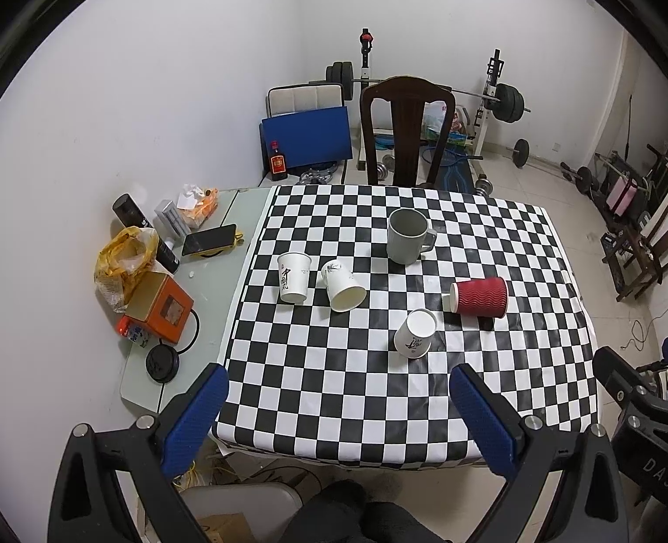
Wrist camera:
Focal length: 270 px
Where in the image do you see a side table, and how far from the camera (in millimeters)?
(213, 310), 582 millimetres
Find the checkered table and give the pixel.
(335, 392)
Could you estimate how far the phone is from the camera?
The depth is 678 millimetres.
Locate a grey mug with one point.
(406, 237)
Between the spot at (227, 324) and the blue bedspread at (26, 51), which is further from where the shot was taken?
I can't tell, because I don't see any blue bedspread.
